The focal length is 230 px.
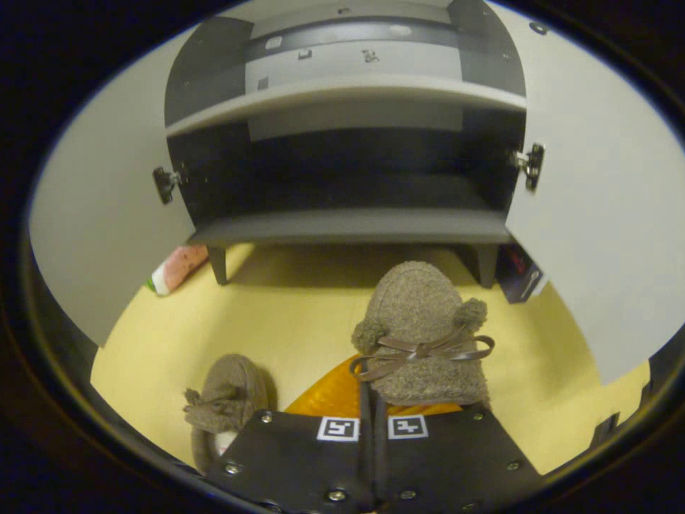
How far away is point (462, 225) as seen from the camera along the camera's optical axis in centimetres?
24.3

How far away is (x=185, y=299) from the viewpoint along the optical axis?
1.203 ft

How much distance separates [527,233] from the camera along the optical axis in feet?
0.602

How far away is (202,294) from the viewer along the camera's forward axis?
37.4 cm

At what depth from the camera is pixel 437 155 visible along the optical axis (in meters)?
0.451

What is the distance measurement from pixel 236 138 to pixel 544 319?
2.252ft

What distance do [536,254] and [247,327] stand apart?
1.255ft

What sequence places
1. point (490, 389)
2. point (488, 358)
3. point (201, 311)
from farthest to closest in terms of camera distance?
point (201, 311)
point (488, 358)
point (490, 389)

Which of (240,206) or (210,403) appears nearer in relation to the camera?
(210,403)

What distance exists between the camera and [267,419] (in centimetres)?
6.5

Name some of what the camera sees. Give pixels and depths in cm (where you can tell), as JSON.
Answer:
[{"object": "dark box", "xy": [519, 275], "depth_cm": 24.9}, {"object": "yellow floor", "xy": [297, 314], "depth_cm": 31.8}, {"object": "brown fuzzy slipper", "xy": [422, 328]}, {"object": "open shoe cabinet", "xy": [354, 227], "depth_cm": 26.2}, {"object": "watermelon-slice toy", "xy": [178, 268], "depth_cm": 37.7}]

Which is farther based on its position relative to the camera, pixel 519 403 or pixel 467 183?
pixel 467 183

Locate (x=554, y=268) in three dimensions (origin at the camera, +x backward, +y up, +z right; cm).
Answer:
(-14.1, -1.0, 18.9)

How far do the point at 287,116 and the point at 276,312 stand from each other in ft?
1.539

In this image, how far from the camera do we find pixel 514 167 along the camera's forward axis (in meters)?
0.199

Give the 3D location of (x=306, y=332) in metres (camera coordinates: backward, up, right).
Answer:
(-0.291, -0.114, -0.051)

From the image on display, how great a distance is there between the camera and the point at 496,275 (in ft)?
1.003

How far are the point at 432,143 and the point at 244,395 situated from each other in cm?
60.1
